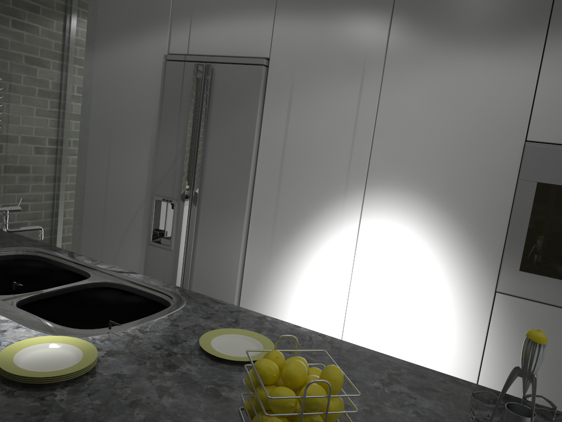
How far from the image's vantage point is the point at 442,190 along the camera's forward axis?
2.35 metres

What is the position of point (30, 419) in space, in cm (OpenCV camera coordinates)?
(-49, 41, 95)

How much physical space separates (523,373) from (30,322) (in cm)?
127

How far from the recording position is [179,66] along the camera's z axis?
3011mm

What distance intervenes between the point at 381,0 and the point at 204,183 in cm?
142

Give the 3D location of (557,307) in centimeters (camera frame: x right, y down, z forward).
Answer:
(122, 43, 214)

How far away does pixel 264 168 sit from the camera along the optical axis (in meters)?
2.81

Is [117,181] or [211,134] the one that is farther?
[117,181]

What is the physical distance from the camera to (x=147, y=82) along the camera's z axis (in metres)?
3.20

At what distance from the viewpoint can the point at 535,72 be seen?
2128 mm

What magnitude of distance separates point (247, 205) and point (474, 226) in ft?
4.08

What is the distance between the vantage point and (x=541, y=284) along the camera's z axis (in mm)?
2164

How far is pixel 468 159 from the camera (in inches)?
89.8

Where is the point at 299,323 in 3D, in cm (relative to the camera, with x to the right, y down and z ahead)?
(11, 64, 277)

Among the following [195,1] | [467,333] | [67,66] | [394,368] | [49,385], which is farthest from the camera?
[67,66]

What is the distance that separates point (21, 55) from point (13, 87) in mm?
284

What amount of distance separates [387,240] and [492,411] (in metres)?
1.41

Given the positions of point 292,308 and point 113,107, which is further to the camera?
point 113,107

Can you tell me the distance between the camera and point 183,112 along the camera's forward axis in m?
3.02

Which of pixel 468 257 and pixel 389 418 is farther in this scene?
pixel 468 257

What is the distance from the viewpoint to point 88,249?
3.57 meters

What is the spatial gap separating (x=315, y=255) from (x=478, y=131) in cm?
105

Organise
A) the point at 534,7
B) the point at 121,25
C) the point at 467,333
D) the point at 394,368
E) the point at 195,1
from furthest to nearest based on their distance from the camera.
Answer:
the point at 121,25 → the point at 195,1 → the point at 467,333 → the point at 534,7 → the point at 394,368
